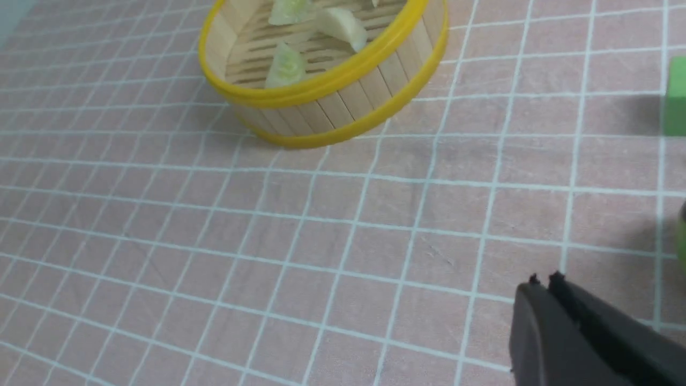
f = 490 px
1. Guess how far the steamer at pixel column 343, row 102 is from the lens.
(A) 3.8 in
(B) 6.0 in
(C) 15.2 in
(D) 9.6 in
(C) 15.2 in
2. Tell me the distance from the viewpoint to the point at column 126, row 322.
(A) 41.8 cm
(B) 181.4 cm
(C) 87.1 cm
(A) 41.8 cm
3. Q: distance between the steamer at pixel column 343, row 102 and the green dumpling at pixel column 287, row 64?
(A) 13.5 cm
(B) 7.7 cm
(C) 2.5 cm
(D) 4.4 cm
(B) 7.7 cm
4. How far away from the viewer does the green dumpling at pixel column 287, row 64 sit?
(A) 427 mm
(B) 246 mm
(A) 427 mm
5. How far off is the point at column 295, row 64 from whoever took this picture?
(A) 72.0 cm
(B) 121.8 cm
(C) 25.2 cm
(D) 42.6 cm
(D) 42.6 cm
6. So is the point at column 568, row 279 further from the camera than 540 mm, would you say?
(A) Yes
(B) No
(B) No
